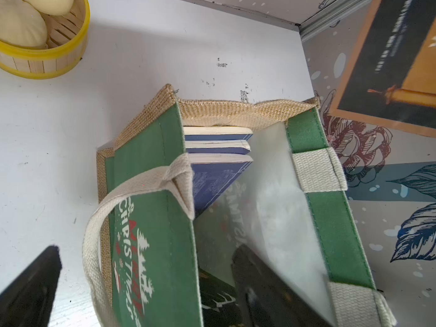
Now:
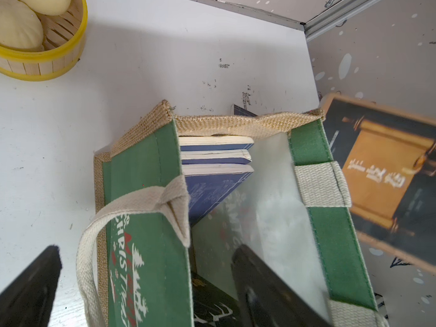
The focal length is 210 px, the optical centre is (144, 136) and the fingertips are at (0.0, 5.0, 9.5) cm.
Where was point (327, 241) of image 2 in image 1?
[325, 225]
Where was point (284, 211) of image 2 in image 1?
[283, 199]
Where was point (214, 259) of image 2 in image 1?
[216, 252]
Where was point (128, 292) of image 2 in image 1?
[134, 278]
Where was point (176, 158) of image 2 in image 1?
[180, 139]
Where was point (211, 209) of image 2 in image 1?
[212, 201]
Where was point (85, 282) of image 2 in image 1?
[91, 269]
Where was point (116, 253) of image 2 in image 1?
[120, 243]
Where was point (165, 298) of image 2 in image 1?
[171, 273]
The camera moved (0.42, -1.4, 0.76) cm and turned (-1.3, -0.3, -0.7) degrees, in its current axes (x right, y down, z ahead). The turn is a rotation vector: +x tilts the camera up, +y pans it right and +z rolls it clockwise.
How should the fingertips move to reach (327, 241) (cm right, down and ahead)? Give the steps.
In image 1: (325, 225)
Lens distortion: small
Without the rotation = (325, 225) rotated by (1.3, 0.3, 0.7) degrees = (324, 222)
Disparity in y = 222 - 241 = -19 px
Pixels from centre = 222 - 136 = 86 px
Depth = (focal length * move down - pixels from centre * move ahead) / disparity = (210 * (-1.4) - 86 * 0.76) / (-19) = (-294 - 65.36) / (-19) = -359.36 / (-19) = 18.9 cm
Right of the camera: about 16.5 cm
Down from the camera: about 8.9 cm
From the fingertips = (right, down, depth) - fingertips = (16.5, 8.9, 18.9) - (0.0, 5.0, 9.5) = (16.5, 3.9, 9.4) cm
Is that point where the fingertips would close? no
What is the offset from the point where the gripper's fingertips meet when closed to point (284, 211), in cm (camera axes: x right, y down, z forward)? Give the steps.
In image 1: (283, 199)
Lens distortion: small
Without the rotation = (283, 199) rotated by (1.3, 0.3, 0.7) degrees = (283, 196)
Disparity in y = 196 - 211 = -15 px
Pixels from centre = 196 - 136 = 60 px
Depth = (focal length * move down - pixels from centre * move ahead) / disparity = (210 * (-1.4) - 60 * 0.76) / (-15) = (-294 - 45.6) / (-15) = -339.6 / (-15) = 22.6 cm
Right of the camera: about 15.0 cm
Down from the camera: about 7.7 cm
From the fingertips = (right, down, depth) - fingertips = (15.0, 7.7, 22.6) - (0.0, 5.0, 9.5) = (15.0, 2.7, 13.1) cm
Is that point where the fingertips would close? no
